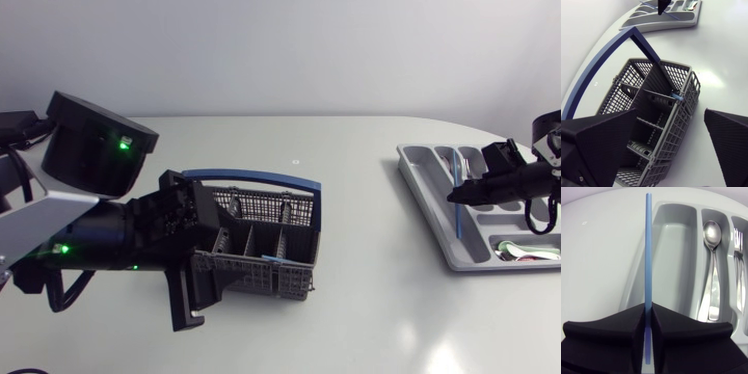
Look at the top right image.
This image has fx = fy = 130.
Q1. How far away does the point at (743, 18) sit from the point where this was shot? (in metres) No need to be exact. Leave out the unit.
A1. 0.34

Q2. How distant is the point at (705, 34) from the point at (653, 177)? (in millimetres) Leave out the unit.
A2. 428

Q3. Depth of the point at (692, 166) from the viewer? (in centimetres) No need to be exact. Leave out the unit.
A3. 23

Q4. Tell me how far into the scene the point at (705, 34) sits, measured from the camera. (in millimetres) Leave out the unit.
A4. 379

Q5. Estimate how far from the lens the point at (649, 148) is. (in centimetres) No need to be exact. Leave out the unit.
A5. 23

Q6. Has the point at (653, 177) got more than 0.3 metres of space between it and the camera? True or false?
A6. False

